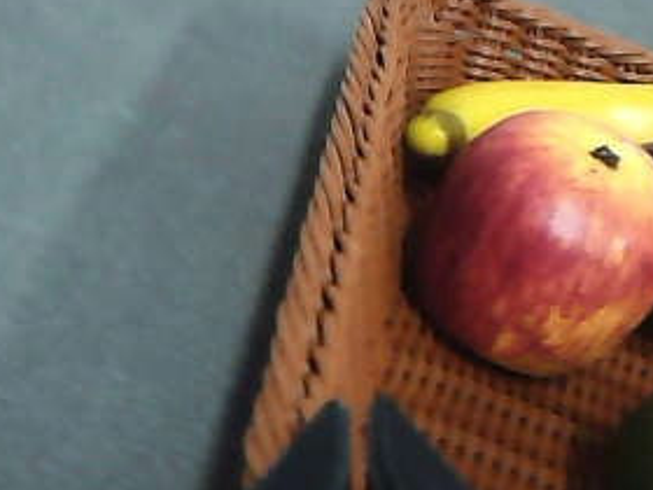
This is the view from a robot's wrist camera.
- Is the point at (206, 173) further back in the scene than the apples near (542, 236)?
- yes
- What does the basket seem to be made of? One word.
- Wicker
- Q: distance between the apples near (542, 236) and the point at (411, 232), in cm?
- 6.5 cm
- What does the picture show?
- A robot gripper is over a brown woven basket holding a red and yellow fruit, a long yellow item and part of something dark, on a grey surface.
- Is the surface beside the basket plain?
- Yes, it is a plain grey surface.
